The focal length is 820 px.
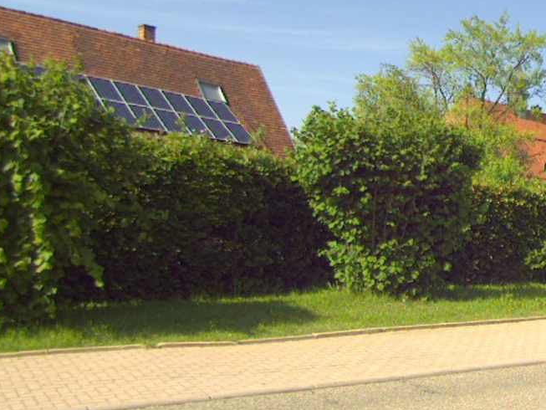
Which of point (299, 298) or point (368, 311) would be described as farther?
point (299, 298)

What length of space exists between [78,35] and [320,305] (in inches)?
1004

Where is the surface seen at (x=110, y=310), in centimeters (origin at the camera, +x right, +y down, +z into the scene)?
(-202, 131, 1134)

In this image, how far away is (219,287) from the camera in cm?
1373

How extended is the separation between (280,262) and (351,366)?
6.15 m

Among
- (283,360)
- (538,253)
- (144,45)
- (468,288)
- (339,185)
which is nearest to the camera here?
(283,360)

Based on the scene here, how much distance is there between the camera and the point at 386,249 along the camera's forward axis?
42.0 feet

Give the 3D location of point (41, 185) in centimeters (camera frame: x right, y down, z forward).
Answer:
(-240, -19, 958)

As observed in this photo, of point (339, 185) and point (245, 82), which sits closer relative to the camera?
point (339, 185)

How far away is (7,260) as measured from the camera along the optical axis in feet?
32.0

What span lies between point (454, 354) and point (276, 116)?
29687 millimetres

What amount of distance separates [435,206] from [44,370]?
6.73 metres

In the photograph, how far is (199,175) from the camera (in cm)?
1311

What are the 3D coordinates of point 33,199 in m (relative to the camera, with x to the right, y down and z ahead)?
(-2.44, -0.04, 9.43)

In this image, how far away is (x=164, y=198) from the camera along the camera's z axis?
1291cm

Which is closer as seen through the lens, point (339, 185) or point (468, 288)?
point (339, 185)

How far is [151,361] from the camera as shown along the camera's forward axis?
8.74 meters

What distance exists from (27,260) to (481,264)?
32.9ft

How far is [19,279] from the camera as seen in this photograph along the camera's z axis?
32.7 feet

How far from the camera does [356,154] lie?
40.2 ft

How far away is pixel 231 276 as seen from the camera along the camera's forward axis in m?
13.8

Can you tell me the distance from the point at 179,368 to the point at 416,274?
5.76m

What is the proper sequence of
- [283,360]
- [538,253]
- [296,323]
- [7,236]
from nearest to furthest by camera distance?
[283,360]
[7,236]
[296,323]
[538,253]
